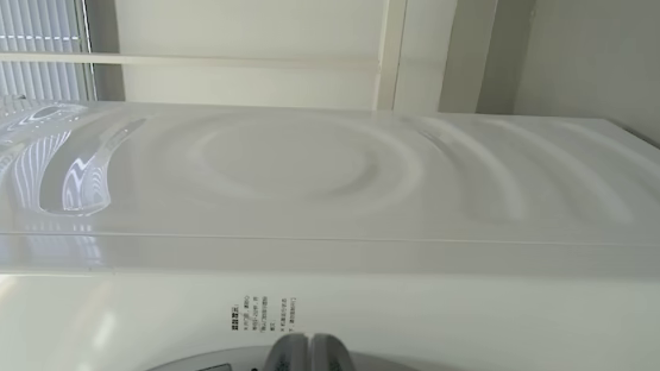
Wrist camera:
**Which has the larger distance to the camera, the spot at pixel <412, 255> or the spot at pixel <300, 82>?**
The spot at pixel <300, 82>

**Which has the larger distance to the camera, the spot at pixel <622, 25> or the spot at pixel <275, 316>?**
The spot at pixel <622, 25>

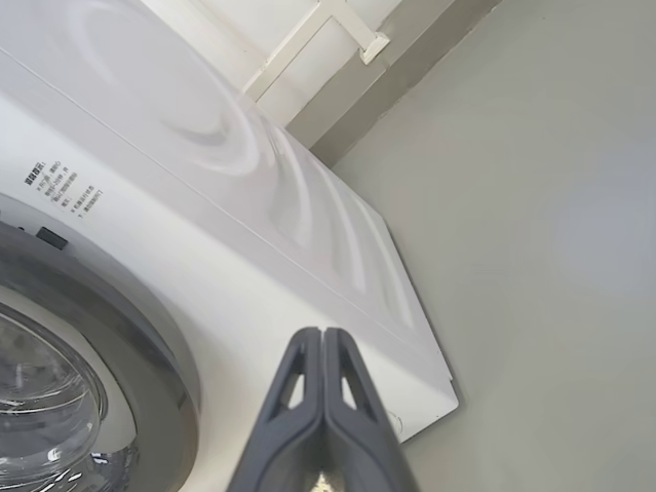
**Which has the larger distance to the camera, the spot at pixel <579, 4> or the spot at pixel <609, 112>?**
The spot at pixel <579, 4>

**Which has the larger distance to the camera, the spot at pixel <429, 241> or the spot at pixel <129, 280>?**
The spot at pixel <429, 241>

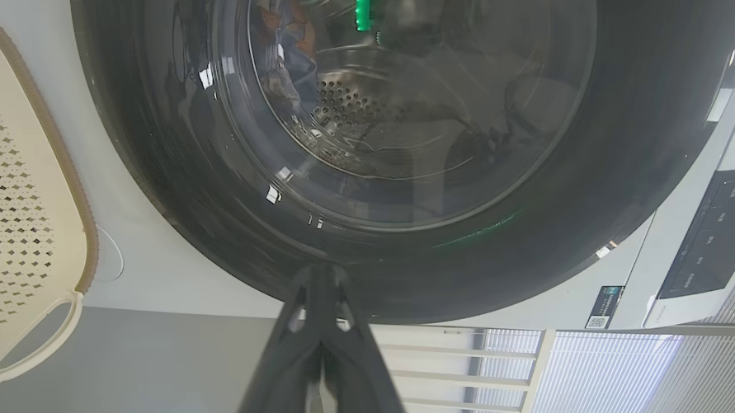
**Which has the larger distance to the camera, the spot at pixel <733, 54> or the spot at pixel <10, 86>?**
The spot at pixel <10, 86>

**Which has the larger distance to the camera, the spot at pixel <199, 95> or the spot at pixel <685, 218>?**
The spot at pixel <685, 218>

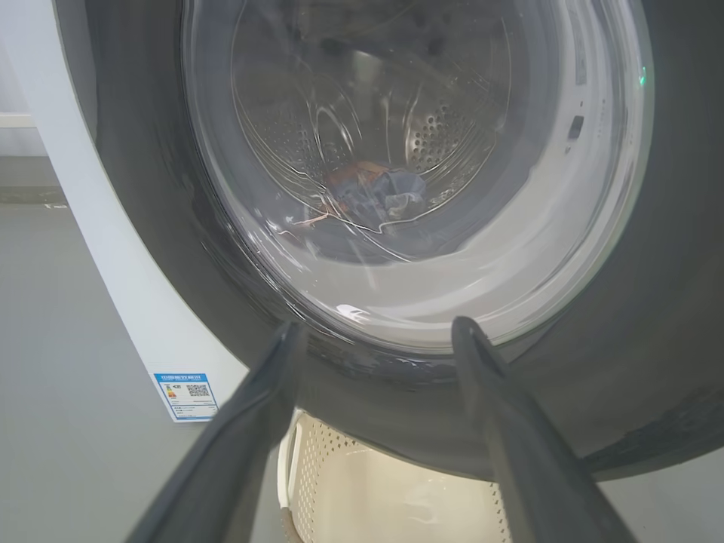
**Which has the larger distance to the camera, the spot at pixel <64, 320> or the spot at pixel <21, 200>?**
The spot at pixel <21, 200>

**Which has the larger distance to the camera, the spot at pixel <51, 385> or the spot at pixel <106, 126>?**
The spot at pixel <51, 385>

